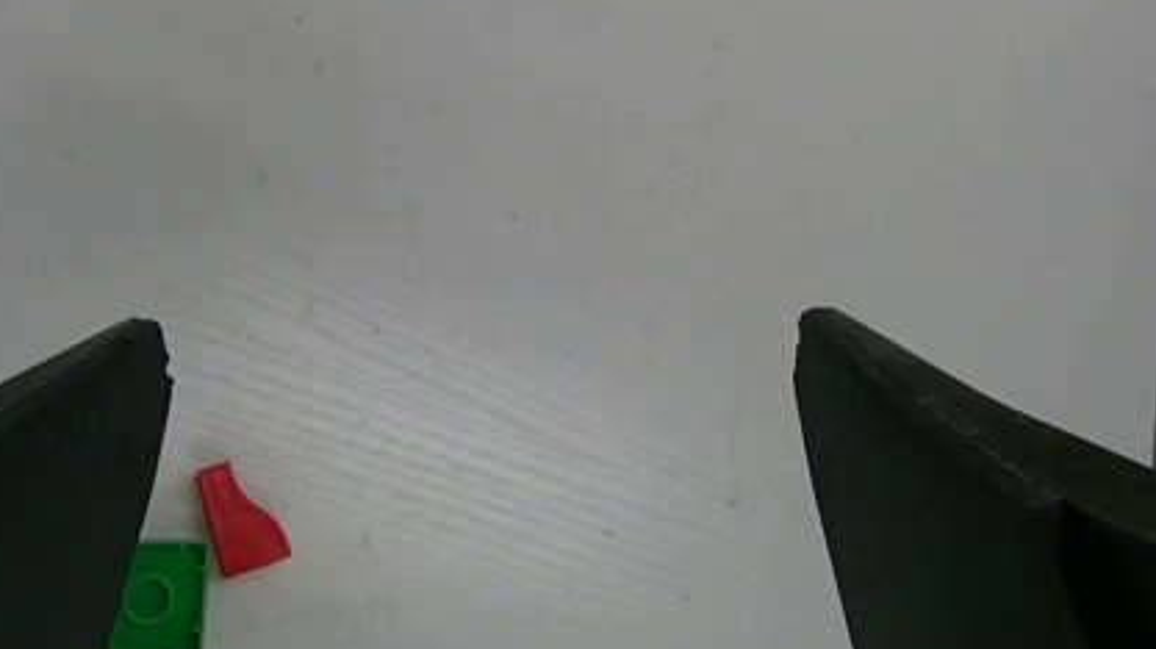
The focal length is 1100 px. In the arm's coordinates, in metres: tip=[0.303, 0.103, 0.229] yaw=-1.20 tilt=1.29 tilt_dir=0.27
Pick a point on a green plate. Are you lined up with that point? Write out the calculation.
Green plate: at (153, 600)
Going straight down, the gripper lands at: (291, 516)
Error right in the image ≈ -0.037 m
Error up in the image ≈ -0.024 m
Image right, in the arm's axes = (cos(yaw), sin(yaw)) = (cos(-1.20), sin(-1.20)) = (0.362, -0.932)
Image up, in the arm's axes = (-sin(yaw), cos(yaw)) = (0.932, 0.362)
Move = error right * image right + error up * image up = -0.037 * (0.362, -0.932) + (-0.024) * (0.932, 0.362) = (-0.036, 0.026) m
New position = tip + move = (0.303, 0.103) + (-0.036, 0.026) = (0.267, 0.129) m
Distance to move = sqrt((-0.036)^2 + 0.026^2) = 0.044 m
Lined up (within 0.02 m)? 0.044 >= 0.02, so no
